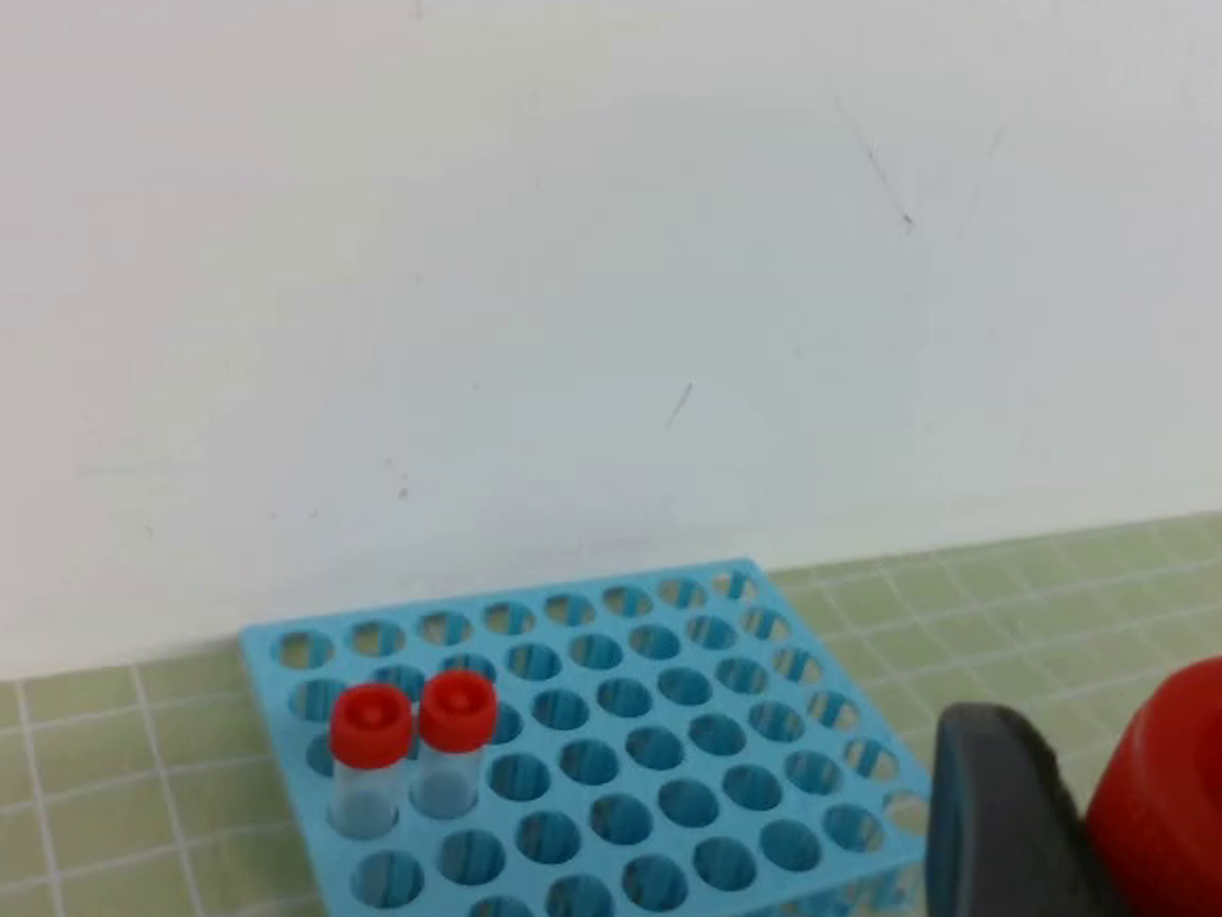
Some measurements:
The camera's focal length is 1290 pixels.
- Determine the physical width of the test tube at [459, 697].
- 0.022 m.
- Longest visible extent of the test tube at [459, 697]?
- 0.062 m.
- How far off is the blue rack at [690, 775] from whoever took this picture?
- 0.563 m.
